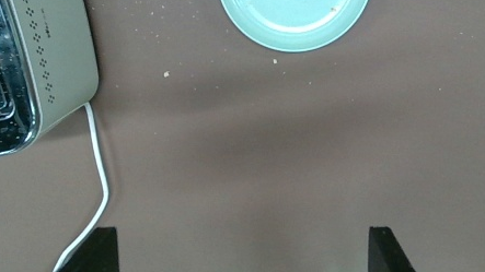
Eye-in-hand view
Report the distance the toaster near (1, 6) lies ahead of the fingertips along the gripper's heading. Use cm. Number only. 23.0
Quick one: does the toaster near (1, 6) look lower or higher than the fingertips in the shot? Higher
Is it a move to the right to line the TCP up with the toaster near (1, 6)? No
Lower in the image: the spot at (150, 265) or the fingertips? The spot at (150, 265)
